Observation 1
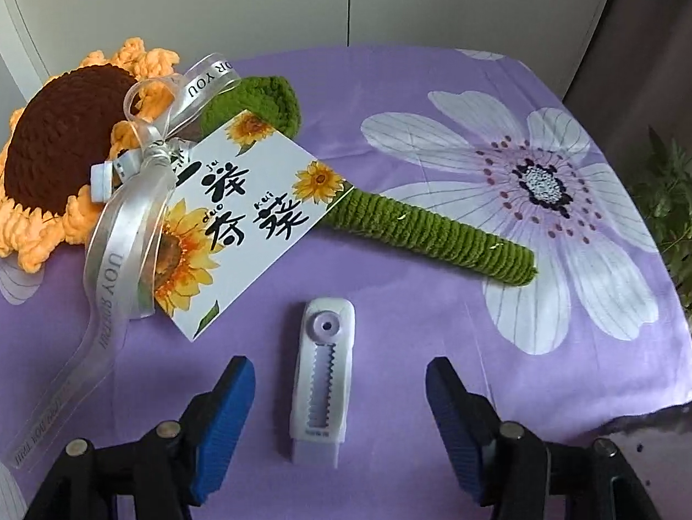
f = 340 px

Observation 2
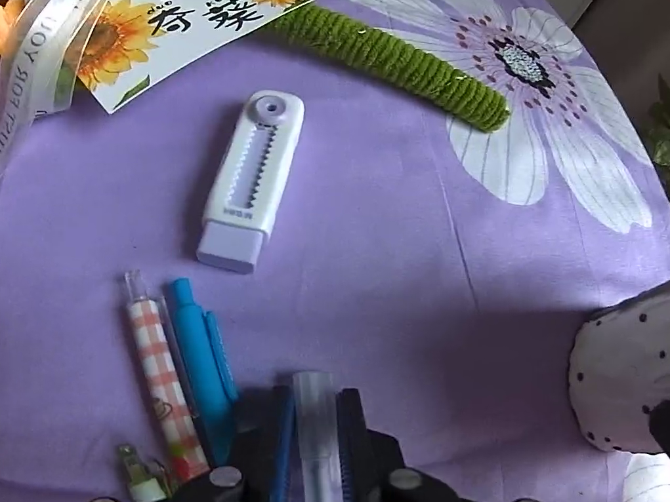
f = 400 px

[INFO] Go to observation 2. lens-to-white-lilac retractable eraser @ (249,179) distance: 0.137 metres
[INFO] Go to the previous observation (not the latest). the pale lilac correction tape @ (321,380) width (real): 0.024 metres
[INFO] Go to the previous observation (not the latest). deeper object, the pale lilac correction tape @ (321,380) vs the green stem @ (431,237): The green stem
